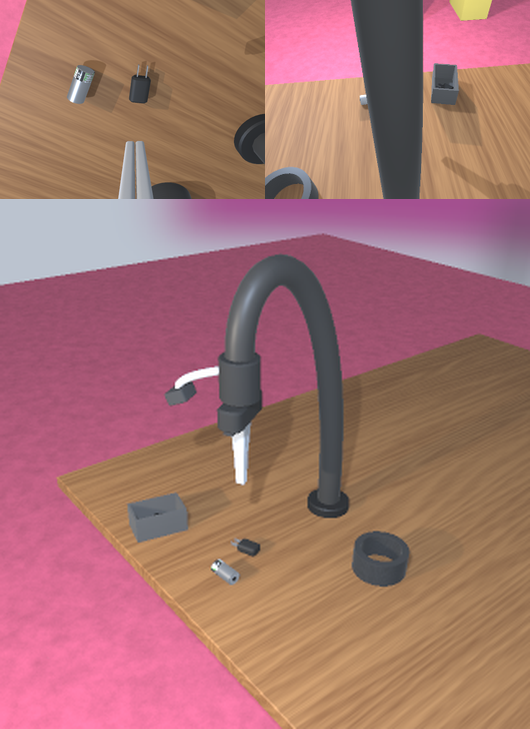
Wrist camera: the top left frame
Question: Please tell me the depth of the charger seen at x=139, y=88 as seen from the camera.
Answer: 308 mm

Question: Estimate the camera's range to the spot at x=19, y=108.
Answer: 338 mm

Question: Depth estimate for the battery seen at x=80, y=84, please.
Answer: 297 mm

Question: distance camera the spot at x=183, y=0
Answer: 281 mm

